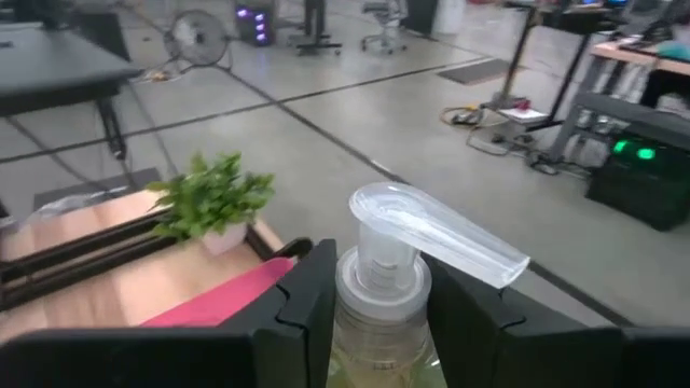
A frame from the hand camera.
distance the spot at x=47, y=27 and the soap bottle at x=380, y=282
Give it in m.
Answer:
1.44
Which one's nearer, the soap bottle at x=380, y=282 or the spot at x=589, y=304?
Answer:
soap bottle at x=380, y=282
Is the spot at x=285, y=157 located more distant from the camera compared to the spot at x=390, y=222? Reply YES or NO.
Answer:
YES
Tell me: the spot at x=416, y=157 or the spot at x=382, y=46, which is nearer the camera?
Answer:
spot at x=416, y=157
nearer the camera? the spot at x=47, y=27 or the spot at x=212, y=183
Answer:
spot at x=212, y=183
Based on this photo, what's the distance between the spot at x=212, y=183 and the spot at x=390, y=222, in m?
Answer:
0.44
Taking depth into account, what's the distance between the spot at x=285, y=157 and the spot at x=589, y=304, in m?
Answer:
1.90
